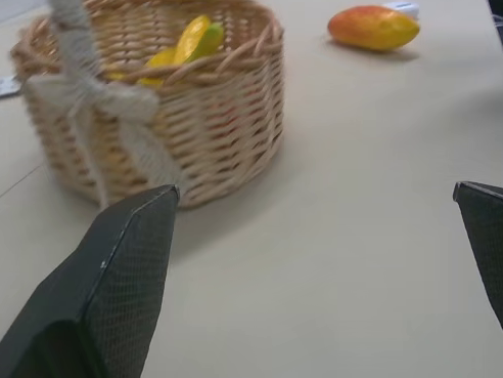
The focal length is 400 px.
Determine the physical width of the mango located at column 377, row 28. In m, please.
Answer:
approximately 0.053 meters
how long the mango located at column 377, row 28 is (m)?
Answer:
approximately 0.113 meters
Distance of the mango located at column 377, row 28 from the lens (m)?
Answer:
approximately 0.477 meters
